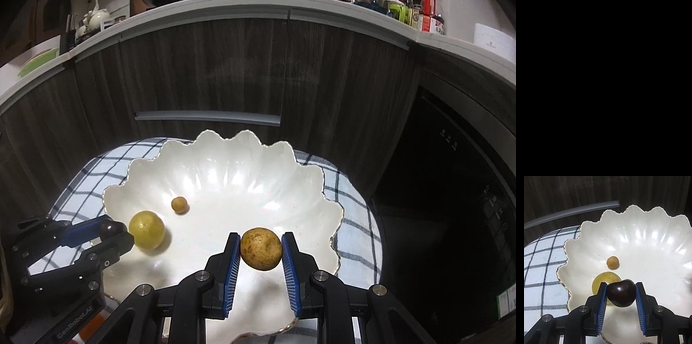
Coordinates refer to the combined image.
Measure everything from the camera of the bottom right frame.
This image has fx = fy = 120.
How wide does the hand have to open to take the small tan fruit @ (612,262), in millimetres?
24mm
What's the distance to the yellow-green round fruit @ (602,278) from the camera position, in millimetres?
171mm
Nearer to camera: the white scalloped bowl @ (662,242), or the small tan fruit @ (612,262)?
the small tan fruit
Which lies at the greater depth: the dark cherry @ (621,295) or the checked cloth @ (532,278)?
the checked cloth
